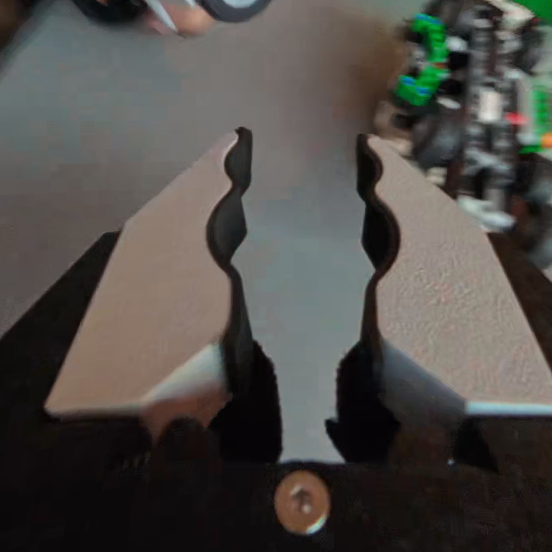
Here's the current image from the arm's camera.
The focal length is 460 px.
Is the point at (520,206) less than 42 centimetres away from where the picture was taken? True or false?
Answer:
true
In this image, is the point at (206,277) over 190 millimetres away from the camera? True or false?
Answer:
false
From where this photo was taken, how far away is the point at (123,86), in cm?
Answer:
26.0 centimetres
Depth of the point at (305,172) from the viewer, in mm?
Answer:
278 millimetres
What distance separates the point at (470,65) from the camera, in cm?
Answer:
23.1 centimetres
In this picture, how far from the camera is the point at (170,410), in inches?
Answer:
2.8 inches
